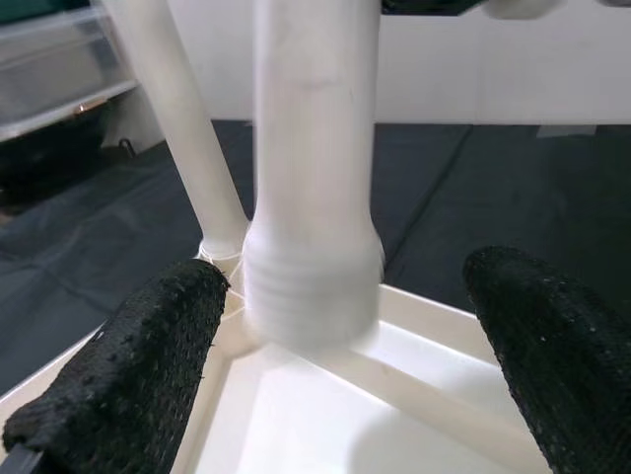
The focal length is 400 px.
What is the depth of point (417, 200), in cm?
38.9
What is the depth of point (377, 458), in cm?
20.2
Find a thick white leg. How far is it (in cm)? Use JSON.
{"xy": [145, 24], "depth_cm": 24.1}
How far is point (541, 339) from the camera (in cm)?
7.2
